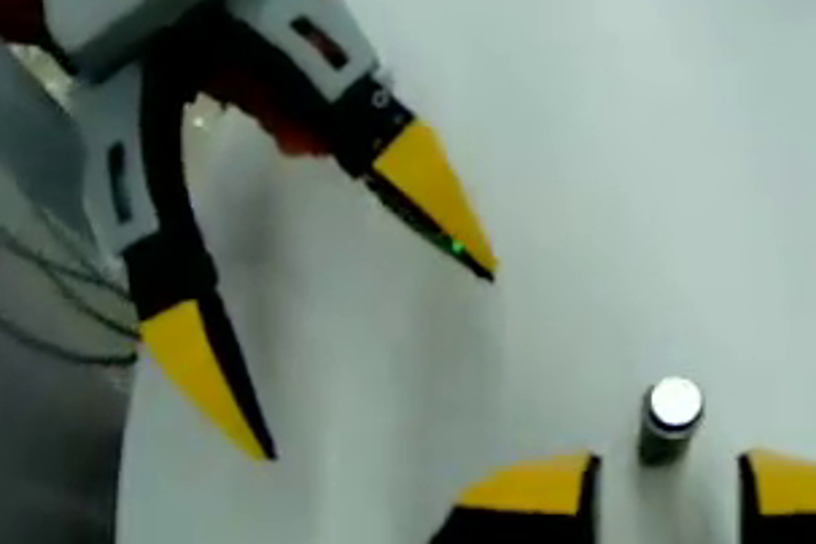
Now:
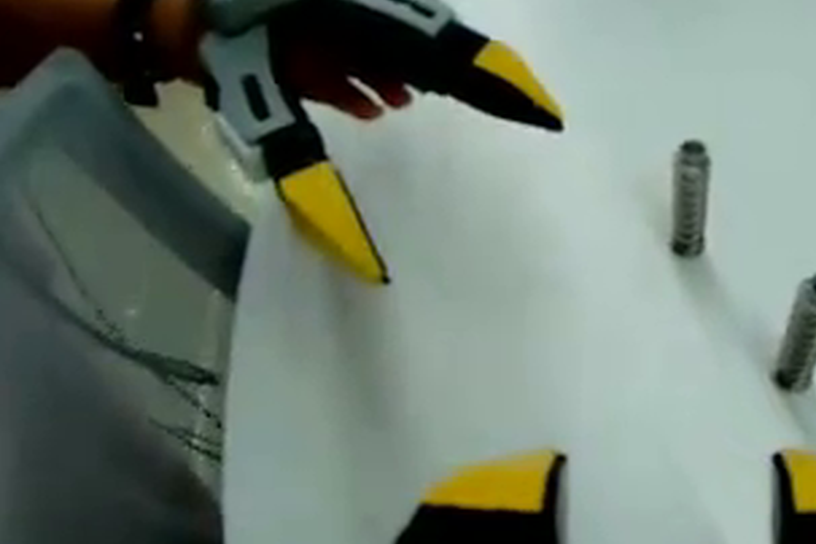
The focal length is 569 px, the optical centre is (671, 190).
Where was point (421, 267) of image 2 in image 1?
[321, 361]
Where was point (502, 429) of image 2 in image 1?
out of view
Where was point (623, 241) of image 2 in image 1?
[575, 409]
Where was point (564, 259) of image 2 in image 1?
[488, 415]
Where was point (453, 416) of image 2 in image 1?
out of view
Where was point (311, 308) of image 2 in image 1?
hidden
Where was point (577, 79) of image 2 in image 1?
[609, 83]
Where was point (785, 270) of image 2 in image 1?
hidden
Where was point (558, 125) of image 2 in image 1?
[480, 276]
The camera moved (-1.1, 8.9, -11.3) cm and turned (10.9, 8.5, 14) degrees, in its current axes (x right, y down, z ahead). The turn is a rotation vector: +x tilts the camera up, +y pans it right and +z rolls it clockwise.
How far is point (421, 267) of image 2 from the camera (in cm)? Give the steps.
Match in image 1: (321, 361)
Lens distortion: too large to triangulate
Depth by eye ≈ 25.1 cm
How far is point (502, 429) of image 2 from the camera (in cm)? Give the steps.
Match in image 1: out of view, so can't triangulate
Depth by eye ≈ 19.2 cm
